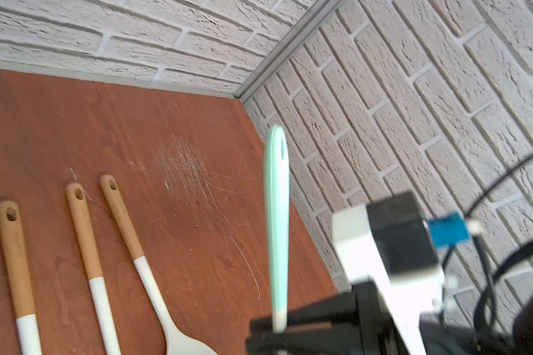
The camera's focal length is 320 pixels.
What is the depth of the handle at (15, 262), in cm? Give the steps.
Real size: about 12.2 cm
Opposite edges: (6, 200), (24, 316)
Size in the image = sqrt((24 - 6)^2 + (316 - 200)^2) = 117 px
Depth = focal length * real size / size in the image = 320 * 12.2 / 117 = 33.4 cm
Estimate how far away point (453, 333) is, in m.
0.207
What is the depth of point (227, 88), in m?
0.836
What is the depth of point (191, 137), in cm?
64.2
